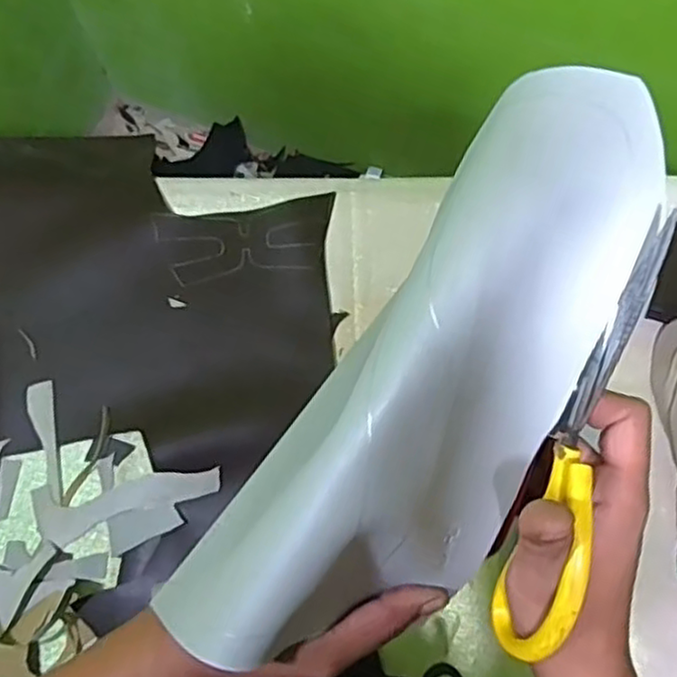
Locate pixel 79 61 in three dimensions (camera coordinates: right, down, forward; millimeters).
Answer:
(-533, -570, 1457)

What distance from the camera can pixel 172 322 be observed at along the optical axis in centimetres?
81.6

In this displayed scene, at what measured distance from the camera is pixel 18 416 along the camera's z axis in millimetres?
787

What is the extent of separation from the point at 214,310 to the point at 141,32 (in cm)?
81.9

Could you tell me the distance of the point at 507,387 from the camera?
32.2cm

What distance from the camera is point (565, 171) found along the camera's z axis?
29.8 cm

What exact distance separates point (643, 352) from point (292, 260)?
412 mm

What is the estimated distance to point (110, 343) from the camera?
2.642 ft

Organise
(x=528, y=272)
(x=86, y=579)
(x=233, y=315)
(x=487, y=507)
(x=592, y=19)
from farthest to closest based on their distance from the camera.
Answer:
1. (x=592, y=19)
2. (x=233, y=315)
3. (x=86, y=579)
4. (x=487, y=507)
5. (x=528, y=272)

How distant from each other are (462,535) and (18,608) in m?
0.565

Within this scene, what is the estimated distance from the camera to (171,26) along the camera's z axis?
133.4cm

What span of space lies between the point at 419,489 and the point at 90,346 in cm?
58.1

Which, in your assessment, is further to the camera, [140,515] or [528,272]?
[140,515]

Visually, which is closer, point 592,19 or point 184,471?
point 184,471

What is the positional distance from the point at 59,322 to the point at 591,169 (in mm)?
667

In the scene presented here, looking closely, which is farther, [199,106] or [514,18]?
[199,106]

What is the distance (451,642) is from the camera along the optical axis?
729mm

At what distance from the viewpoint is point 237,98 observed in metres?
1.494

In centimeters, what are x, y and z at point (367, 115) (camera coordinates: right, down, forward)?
(5.7, -44.2, 141.0)

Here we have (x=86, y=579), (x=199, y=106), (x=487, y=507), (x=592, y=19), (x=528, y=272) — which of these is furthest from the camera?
(x=199, y=106)

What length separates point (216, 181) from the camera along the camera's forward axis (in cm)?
88.6

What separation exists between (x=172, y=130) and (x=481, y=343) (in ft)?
4.925

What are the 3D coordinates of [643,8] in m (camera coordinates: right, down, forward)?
(0.400, -0.433, 0.932)
